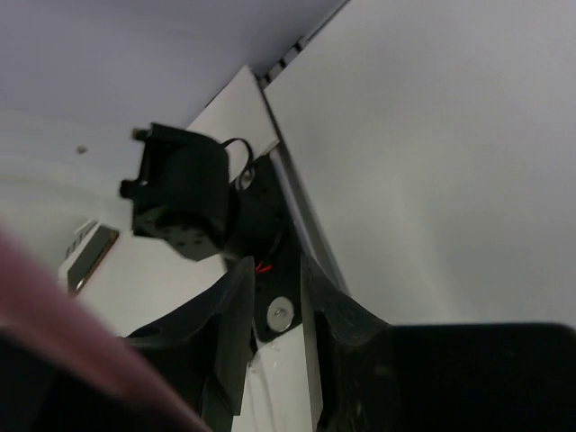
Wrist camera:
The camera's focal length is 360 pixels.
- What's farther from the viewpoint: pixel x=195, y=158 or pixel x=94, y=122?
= pixel x=94, y=122
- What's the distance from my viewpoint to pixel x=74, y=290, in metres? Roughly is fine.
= 0.65
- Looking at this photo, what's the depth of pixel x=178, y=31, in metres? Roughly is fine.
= 0.47
